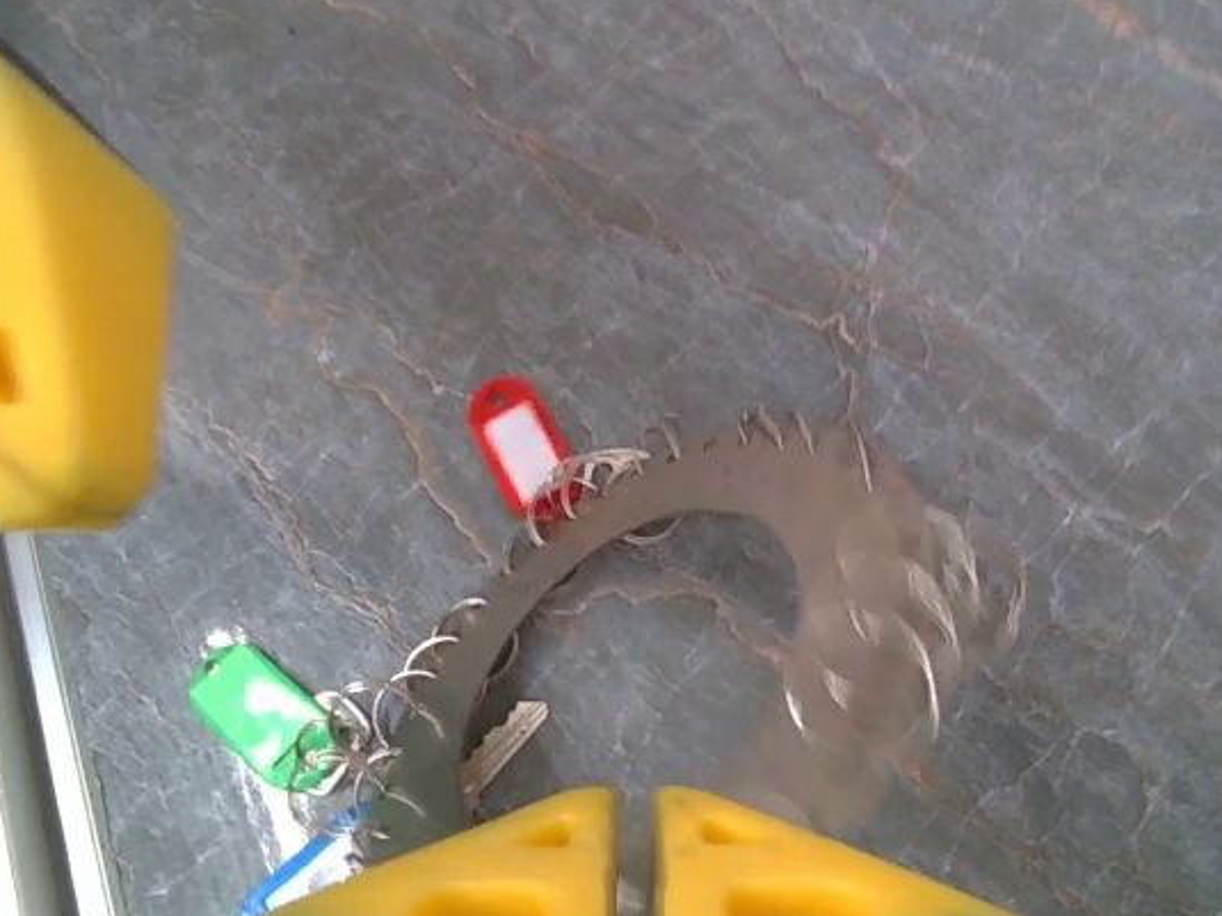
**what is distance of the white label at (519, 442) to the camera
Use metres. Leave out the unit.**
0.261

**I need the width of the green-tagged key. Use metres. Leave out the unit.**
0.023

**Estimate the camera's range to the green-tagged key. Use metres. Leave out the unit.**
0.236

